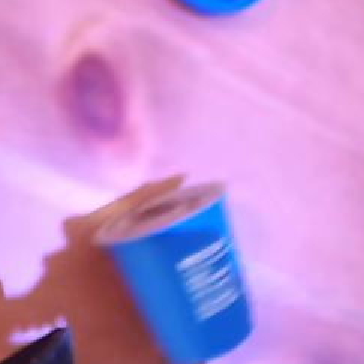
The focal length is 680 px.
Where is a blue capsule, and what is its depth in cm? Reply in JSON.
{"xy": [182, 273], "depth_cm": 15.5}
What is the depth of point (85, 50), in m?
0.180
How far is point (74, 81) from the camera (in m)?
0.178
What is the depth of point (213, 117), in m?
0.193
